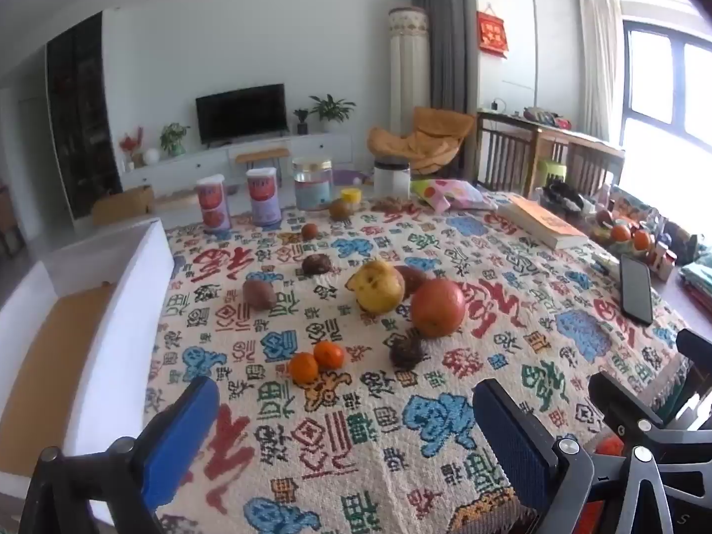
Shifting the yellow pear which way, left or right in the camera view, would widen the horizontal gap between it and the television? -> right
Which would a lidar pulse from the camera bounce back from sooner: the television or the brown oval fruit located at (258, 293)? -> the brown oval fruit
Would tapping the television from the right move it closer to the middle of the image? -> no
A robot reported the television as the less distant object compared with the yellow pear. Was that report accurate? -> no
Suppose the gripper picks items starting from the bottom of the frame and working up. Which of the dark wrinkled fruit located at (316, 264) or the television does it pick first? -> the dark wrinkled fruit
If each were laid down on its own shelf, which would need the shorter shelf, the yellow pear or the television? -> the yellow pear
